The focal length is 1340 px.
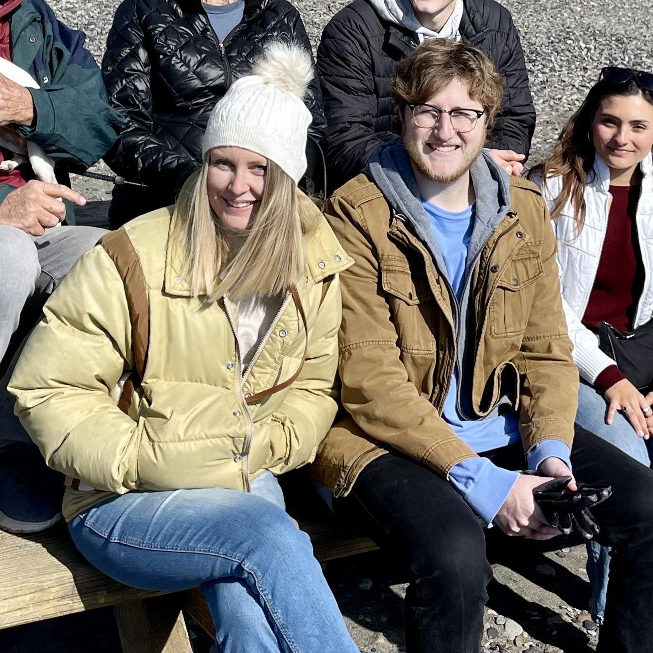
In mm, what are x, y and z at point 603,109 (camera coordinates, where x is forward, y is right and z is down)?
(4006, 839, -656)

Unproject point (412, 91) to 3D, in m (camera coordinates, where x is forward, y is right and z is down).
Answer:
(3.51, 0.23, -0.62)

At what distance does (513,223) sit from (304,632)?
4.14ft

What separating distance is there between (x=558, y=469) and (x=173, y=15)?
198cm

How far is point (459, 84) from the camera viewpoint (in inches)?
136

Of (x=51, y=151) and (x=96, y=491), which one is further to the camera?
(x=51, y=151)

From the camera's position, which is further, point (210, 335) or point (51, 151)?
point (51, 151)

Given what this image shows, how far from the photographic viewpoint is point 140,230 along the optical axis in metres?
3.18

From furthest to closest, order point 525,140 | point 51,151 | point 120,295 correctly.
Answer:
point 525,140, point 51,151, point 120,295

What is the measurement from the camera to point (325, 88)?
460 cm

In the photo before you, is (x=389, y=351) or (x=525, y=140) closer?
(x=389, y=351)

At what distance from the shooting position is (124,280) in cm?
312

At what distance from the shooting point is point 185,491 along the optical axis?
3.13 m

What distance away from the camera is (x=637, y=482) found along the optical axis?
346 cm

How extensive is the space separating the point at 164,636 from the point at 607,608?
44.7 inches

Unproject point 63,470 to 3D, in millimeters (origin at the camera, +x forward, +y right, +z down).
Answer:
(3125, -609, 333)

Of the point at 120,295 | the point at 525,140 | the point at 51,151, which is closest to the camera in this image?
the point at 120,295

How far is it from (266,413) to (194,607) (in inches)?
21.7

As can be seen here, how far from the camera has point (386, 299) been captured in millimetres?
3525

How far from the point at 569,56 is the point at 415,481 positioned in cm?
1234

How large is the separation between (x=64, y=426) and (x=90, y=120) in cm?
117

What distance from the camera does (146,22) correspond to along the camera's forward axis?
4.31 m

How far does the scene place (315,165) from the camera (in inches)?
178
